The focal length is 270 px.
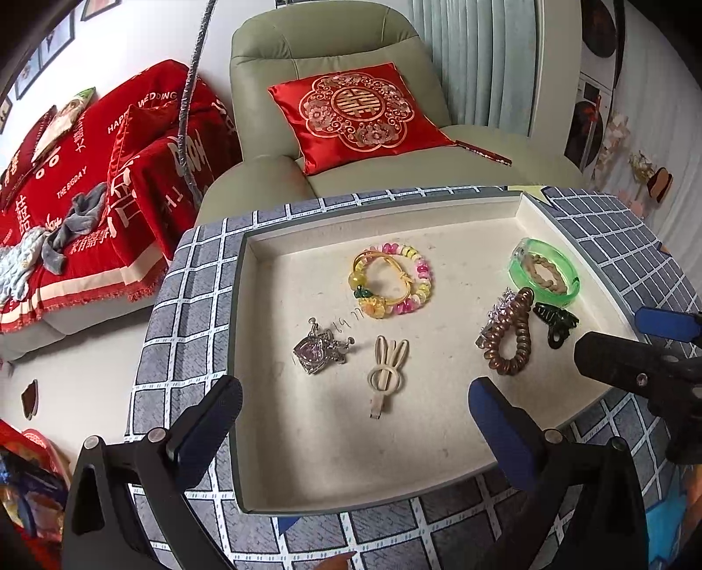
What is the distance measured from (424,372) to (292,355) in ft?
0.285

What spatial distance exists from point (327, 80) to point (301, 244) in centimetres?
68.0

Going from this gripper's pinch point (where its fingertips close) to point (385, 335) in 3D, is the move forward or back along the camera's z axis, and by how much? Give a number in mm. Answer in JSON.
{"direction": "forward", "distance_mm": 49}

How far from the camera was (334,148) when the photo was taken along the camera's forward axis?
58.2cm

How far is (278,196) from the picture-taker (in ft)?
1.475

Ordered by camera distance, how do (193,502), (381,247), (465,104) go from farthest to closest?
(465,104), (381,247), (193,502)

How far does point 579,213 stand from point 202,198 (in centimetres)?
71.2

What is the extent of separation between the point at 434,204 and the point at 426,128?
0.561 metres

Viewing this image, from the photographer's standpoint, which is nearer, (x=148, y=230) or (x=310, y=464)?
(x=310, y=464)

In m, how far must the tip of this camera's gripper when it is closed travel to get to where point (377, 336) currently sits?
0.051

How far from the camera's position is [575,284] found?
179 millimetres

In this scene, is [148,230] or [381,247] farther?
[148,230]

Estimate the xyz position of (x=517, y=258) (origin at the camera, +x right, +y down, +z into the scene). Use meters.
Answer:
(0.136, -0.035, 0.195)

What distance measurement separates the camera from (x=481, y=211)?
24.7 centimetres

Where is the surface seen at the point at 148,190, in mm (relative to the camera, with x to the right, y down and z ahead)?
(-488, -259, 465)

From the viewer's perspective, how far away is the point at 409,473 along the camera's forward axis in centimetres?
12.4

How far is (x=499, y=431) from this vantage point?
7.6 centimetres

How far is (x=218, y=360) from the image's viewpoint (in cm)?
18.1

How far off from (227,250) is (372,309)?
0.178 metres

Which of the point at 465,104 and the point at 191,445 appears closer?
the point at 191,445

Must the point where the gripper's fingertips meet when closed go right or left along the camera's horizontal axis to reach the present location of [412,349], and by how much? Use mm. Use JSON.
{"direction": "right", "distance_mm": 38}

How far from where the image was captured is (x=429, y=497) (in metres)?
0.116

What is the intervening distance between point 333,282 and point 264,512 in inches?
6.63

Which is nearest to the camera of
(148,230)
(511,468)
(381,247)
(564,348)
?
(511,468)

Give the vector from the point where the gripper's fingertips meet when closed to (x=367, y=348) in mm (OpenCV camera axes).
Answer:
(9, -3, 44)

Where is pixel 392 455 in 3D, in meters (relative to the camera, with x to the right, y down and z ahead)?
(0.021, 0.086, 0.131)

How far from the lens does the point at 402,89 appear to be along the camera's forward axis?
63.2cm
